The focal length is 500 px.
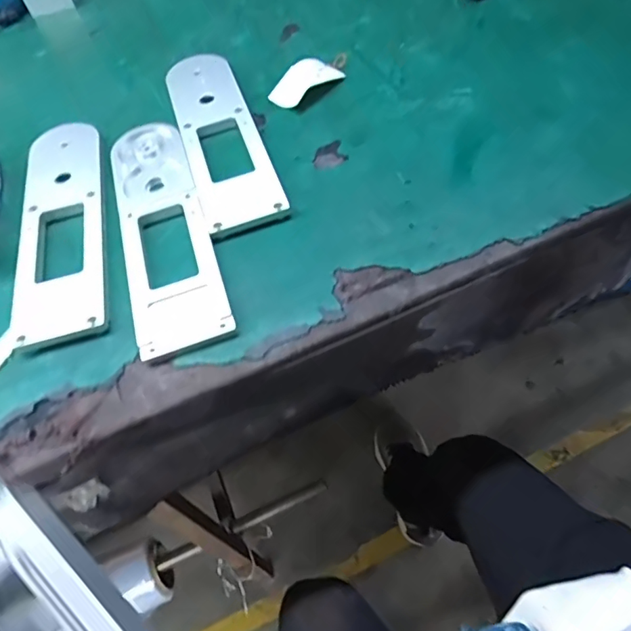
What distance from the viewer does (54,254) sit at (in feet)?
1.545

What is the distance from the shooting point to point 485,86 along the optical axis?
0.551 metres

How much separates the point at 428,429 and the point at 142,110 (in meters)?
0.942

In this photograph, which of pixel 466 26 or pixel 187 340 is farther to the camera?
pixel 466 26

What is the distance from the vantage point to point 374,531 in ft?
3.455

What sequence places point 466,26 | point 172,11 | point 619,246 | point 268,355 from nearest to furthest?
1. point 268,355
2. point 619,246
3. point 466,26
4. point 172,11

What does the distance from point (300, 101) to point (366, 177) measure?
0.127 meters

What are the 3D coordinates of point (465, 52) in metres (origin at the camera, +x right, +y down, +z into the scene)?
(0.177, -0.311, 0.594)

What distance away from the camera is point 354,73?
580mm

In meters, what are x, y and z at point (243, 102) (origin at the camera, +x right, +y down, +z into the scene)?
(-0.079, -0.234, 0.551)

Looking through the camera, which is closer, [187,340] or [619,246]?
[187,340]

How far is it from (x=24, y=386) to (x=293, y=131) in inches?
14.32

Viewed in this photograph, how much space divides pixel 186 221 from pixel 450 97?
0.314 metres

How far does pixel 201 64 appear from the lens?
591 millimetres

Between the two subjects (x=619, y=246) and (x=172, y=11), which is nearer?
(x=619, y=246)

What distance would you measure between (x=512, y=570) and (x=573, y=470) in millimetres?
574

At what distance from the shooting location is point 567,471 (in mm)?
991

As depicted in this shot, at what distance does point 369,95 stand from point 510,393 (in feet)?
2.710

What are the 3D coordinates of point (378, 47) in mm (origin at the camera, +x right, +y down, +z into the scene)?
(76, -320, 599)

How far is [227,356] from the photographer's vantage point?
0.405m

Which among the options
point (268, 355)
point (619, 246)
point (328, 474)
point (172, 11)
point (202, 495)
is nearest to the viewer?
point (268, 355)

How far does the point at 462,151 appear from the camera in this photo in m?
0.493

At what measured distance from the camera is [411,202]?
0.470 meters
